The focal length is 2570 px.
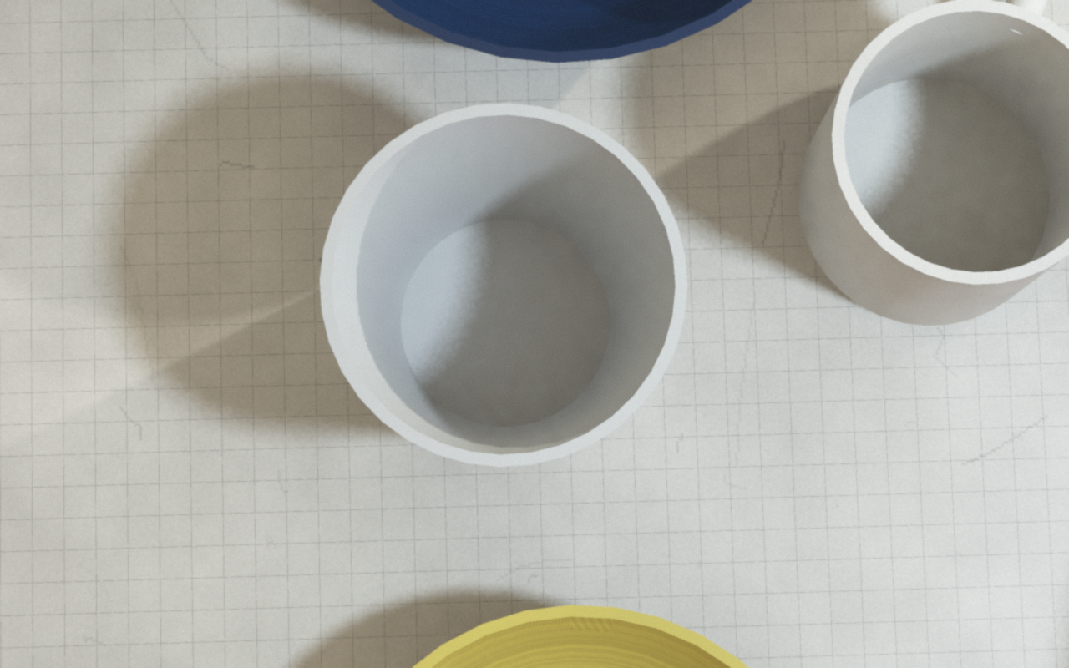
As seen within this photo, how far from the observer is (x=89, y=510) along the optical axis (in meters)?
0.707

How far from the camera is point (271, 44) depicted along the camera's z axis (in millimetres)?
724

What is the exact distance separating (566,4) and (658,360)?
126 mm

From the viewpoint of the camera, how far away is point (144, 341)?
2.341 feet

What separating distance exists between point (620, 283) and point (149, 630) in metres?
0.160

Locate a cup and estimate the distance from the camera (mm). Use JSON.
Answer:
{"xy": [504, 285], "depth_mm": 712}

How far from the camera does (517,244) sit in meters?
0.713

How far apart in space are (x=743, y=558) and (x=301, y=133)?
6.73 inches

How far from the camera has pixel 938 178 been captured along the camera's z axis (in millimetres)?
716

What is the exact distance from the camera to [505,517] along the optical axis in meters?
0.708

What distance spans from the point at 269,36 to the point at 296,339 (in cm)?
8.6

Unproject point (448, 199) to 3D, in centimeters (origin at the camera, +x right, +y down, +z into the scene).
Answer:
(-2.3, -3.6, 68.9)

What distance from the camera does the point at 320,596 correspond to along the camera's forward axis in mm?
705

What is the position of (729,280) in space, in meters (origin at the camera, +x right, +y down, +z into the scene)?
(0.054, -0.015, 0.717)

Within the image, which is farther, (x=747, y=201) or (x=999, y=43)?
(x=747, y=201)

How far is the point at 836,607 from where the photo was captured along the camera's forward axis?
70.5cm
